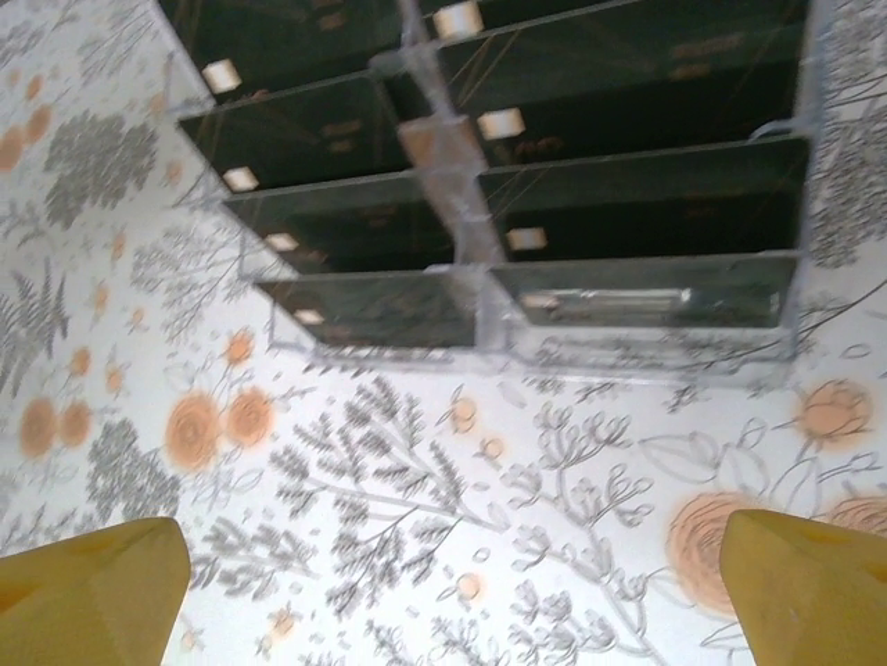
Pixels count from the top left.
What forward distance along the gripper's pointing direction separates the fingertips from the wallpaper at pixel 392,519 in inches? Digits only.
4.2
quick one: wrist camera frame, up or down for the fingers to point at the card holder at pixel 330,131
up
Quick one: lateral offset from the jaws to the card holder at pixel 330,131 in inches? Digits only. Positive means left.
1.5
